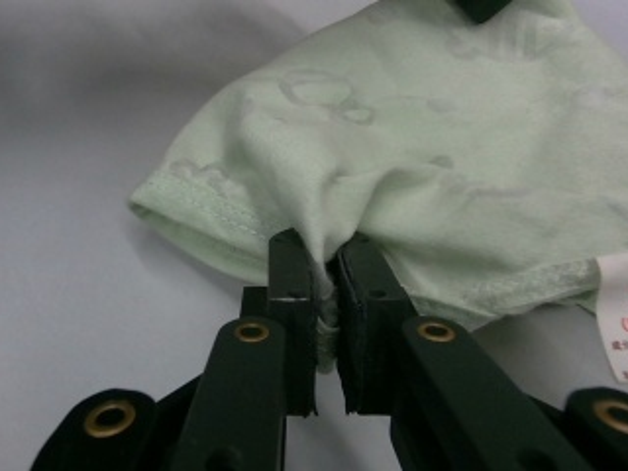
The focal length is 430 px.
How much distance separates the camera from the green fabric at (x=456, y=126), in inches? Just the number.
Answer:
4.2
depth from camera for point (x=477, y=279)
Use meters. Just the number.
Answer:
0.094
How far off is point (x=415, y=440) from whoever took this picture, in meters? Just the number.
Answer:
0.067
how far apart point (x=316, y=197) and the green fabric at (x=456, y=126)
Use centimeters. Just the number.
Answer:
4.2
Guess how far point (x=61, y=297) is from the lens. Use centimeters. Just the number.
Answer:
12.3
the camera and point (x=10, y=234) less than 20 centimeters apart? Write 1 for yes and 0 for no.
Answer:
1
